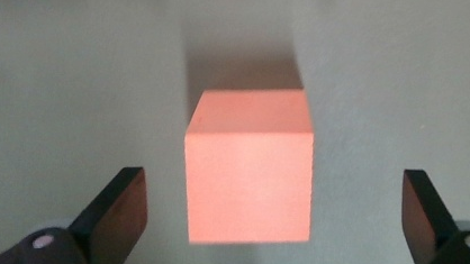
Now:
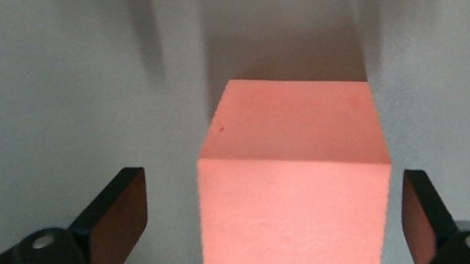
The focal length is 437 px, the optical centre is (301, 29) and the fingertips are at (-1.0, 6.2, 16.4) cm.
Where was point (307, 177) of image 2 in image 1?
[258, 146]
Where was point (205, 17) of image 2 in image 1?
[186, 46]
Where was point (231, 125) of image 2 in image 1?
[206, 117]
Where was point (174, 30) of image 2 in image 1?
[164, 57]
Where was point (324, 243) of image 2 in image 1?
[271, 194]
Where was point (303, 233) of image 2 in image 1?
[256, 187]
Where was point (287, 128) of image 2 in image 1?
[245, 117]
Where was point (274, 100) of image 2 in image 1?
[236, 102]
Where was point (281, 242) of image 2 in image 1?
[241, 195]
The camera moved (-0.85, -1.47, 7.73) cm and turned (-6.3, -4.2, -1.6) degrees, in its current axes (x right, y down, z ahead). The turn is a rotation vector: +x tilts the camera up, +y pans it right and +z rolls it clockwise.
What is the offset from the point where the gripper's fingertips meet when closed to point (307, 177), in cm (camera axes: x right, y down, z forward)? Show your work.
Match in image 1: (258, 146)
Lens distortion: small
Without the rotation = (258, 146) rotated by (6.3, 4.2, 1.6) degrees = (288, 95)
Parallax in y = 95 - 177 = -82 px
Pixels from centre = 95 - 29 = 66 px
Depth = (focal length * move down - pixels from centre * move ahead) / parallax = (437 * (-1.47) - 66 * 7.73) / (-82) = (-642.39 - 510.18) / (-82) = -1152.57 / (-82) = 14.1 cm
Right of the camera = (x - centre x) * depth / focal length = (307 - 301) * 14.1 / 437 = 0.2 cm
Down from the camera = (y - centre y) * depth / focal length = (177 - 29) * 14.1 / 437 = 4.8 cm
Offset = (right, down, depth) - fingertips = (0.2, 4.8, 14.1) - (-1.0, 6.2, 16.4) = (1.2, -1.4, -2.3) cm
Between the fingers? maybe
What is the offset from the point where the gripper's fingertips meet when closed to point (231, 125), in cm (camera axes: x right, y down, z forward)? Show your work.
Match in image 1: (206, 117)
Lens distortion: small
Without the rotation = (206, 117) rotated by (6.3, 4.2, 1.6) degrees = (239, 65)
Parallax in y = 65 - 125 = -60 px
Pixels from centre = 65 - 29 = 36 px
Depth = (focal length * move down - pixels from centre * move ahead) / parallax = (437 * (-1.47) - 36 * 7.73) / (-60) = (-642.39 - 278.28) / (-60) = -920.67 / (-60) = 15.3 cm
Right of the camera = (x - centre x) * depth / focal length = (231 - 301) * 15.3 / 437 = -2.5 cm
Down from the camera = (y - centre y) * depth / focal length = (125 - 29) * 15.3 / 437 = 3.4 cm
Offset = (right, down, depth) - fingertips = (-2.5, 3.4, 15.3) - (-1.0, 6.2, 16.4) = (-1.5, -2.8, -1.1) cm
Between the fingers? no
